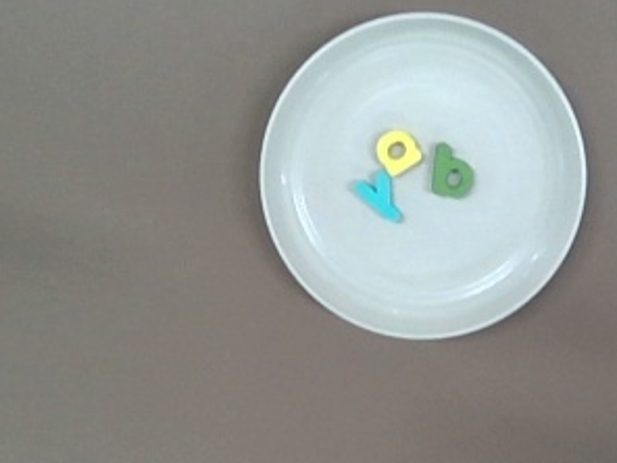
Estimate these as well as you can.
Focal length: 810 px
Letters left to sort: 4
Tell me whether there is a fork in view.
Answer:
No, there isn't.
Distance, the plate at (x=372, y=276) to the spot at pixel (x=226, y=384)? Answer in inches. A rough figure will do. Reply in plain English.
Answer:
approx 5 inches
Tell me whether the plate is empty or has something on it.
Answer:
The plate has a few small toy letters on it.
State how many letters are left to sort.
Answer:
4 letters
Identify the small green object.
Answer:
It is a toy letter b.
